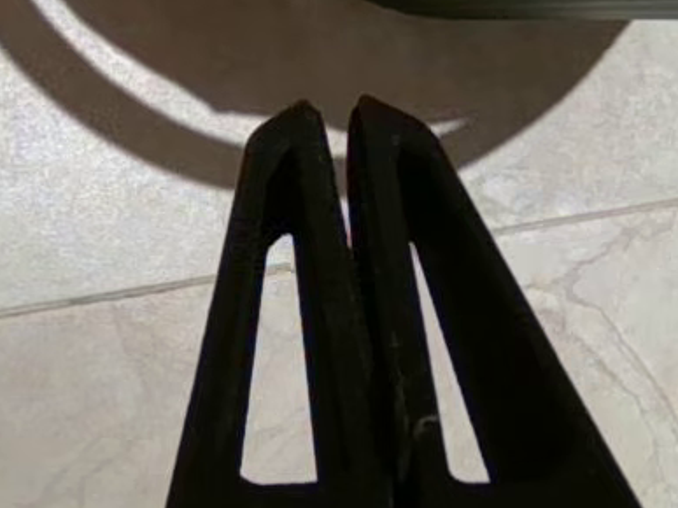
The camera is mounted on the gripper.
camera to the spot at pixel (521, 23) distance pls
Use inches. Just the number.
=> 16.6
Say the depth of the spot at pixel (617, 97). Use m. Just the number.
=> 0.443
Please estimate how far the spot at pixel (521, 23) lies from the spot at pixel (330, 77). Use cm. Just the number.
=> 7.8
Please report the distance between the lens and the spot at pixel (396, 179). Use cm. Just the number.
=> 10.7
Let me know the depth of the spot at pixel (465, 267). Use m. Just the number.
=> 0.103
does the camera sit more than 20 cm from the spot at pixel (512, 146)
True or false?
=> true
